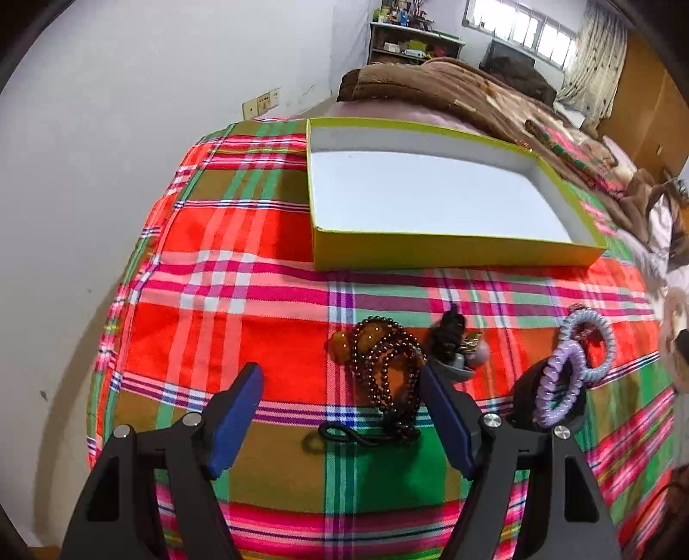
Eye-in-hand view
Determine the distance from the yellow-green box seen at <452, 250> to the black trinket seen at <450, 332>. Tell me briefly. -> About 49 mm.
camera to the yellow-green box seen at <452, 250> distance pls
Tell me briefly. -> Depth: 141 mm.
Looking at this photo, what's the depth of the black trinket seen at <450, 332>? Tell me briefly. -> Roughly 122 mm.
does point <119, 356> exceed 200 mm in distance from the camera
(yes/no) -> No
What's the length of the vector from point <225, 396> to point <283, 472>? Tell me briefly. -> Roughly 46 mm.
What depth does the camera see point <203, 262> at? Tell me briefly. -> Around 143 mm.
